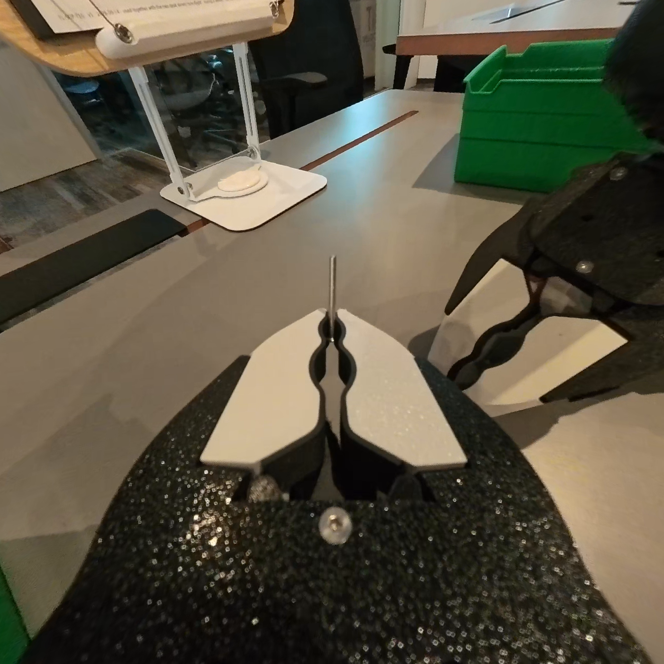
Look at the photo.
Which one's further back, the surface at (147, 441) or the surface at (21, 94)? The surface at (21, 94).
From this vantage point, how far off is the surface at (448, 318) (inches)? 6.4 inches.
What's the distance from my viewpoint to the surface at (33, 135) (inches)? 95.3 inches.
